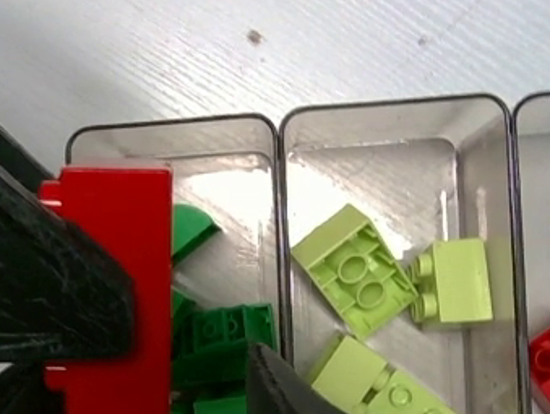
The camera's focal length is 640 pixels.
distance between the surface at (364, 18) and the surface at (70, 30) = 5.3 inches
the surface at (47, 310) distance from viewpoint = 4.0 inches
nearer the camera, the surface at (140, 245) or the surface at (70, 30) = the surface at (140, 245)
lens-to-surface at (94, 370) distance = 4.4 inches
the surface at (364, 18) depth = 11.8 inches
